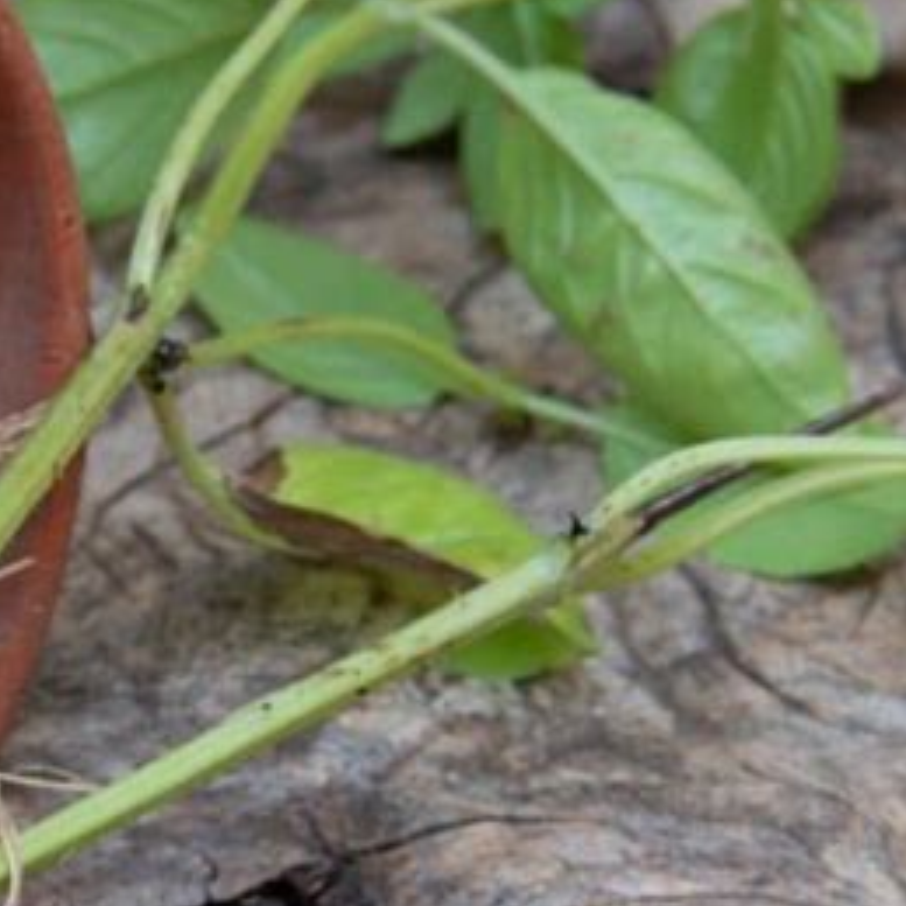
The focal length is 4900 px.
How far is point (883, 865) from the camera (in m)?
0.427
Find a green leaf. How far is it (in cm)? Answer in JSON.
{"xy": [659, 264], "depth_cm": 47.9}
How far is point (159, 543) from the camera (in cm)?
49.6
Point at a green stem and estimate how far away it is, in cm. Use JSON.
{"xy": [243, 736], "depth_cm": 41.3}
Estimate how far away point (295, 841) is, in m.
0.435
